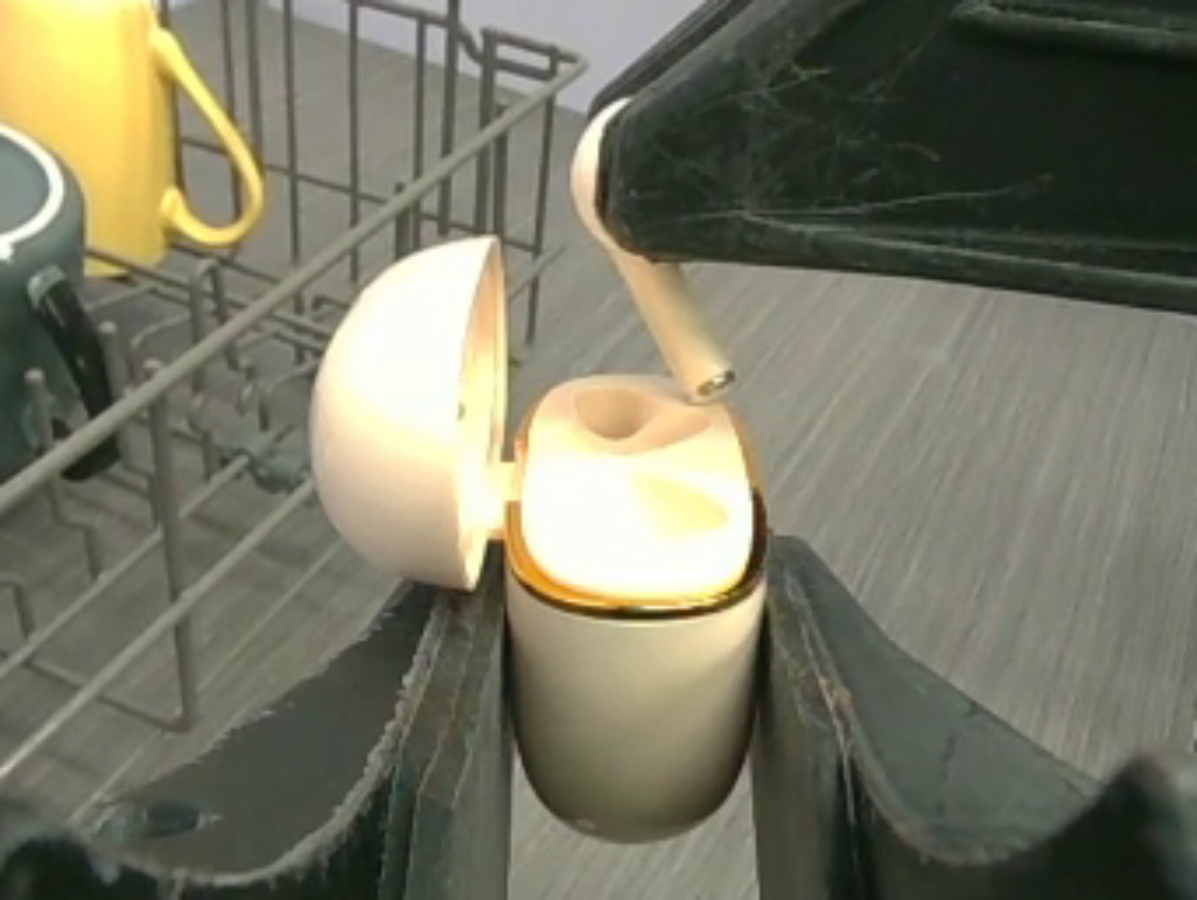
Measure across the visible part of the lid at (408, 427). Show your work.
True span: about 2.7 cm
Endpoints: (405, 259), (412, 581)
Span in the image = sqrt((412 - 405)^2 + (581 - 259)^2) = 322 px
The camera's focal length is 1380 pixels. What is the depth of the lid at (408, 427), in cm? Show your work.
Distance = focal length * true span / span in the image = 1380 * 2.7 / 322 = 11.6 cm
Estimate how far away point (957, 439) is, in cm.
61.3
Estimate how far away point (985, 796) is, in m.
0.075
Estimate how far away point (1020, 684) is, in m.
0.492
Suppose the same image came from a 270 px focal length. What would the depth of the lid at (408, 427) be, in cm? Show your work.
Distance = focal length * true span / span in the image = 270 * 2.7 / 322 = 2.3 cm
